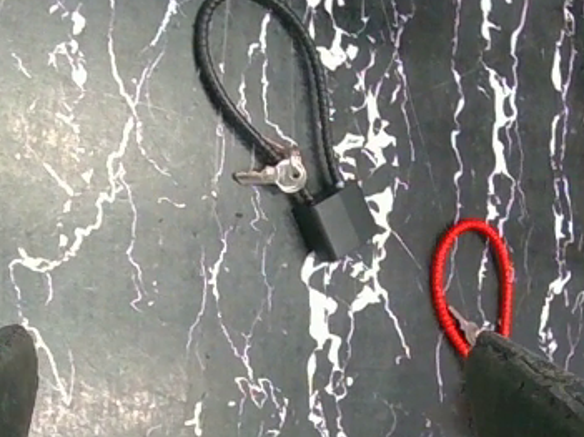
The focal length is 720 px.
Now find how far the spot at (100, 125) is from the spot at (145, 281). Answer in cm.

7.1

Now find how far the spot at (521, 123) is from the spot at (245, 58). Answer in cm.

20.1

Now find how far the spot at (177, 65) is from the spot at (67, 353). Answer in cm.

13.7

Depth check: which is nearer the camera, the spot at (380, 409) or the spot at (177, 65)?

spot at (177, 65)

